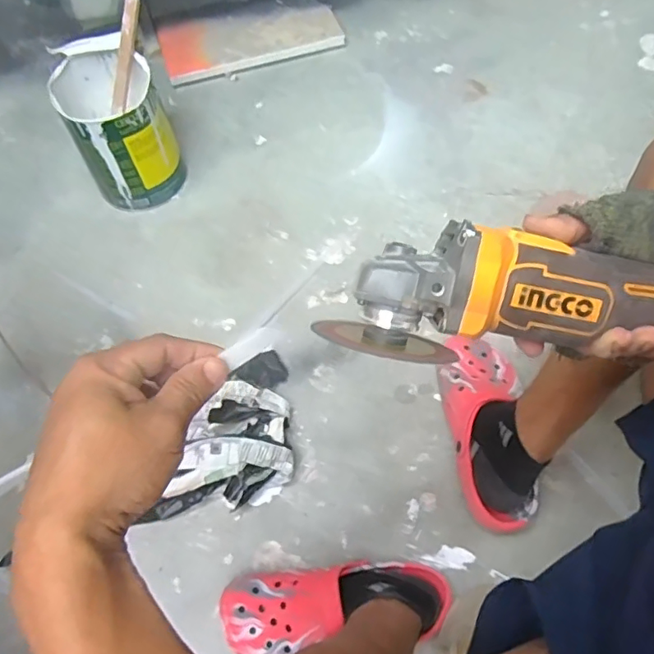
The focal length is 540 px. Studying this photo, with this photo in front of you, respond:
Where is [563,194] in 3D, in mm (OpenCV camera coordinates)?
(422, -237, 967)

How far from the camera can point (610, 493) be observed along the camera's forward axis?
711mm

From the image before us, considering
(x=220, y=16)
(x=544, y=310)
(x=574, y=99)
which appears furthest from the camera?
(x=220, y=16)

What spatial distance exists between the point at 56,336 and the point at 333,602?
0.59 m

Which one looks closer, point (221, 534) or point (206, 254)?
point (221, 534)

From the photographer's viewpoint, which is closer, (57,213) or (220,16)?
(57,213)

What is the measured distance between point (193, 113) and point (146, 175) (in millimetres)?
259

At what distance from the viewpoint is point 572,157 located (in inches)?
40.02

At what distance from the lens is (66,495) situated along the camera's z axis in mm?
231

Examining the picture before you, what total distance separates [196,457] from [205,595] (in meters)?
0.17

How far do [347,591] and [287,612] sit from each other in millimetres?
78

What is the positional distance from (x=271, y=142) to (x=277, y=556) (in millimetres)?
758

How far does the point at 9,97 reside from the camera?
3.840 feet

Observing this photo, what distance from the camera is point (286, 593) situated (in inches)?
24.59

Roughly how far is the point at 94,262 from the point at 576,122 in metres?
0.94

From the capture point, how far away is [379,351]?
331mm

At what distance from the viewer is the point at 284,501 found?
730mm

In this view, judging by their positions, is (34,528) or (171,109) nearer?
(34,528)

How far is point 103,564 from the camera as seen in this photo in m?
0.23

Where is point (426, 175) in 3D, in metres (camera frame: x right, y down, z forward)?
(0.185, -0.283, 1.009)

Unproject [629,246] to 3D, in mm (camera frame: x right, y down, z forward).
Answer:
(196, -52, 351)

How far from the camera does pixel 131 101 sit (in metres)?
0.92

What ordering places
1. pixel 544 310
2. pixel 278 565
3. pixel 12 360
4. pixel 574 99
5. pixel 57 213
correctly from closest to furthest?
pixel 544 310 → pixel 278 565 → pixel 12 360 → pixel 57 213 → pixel 574 99
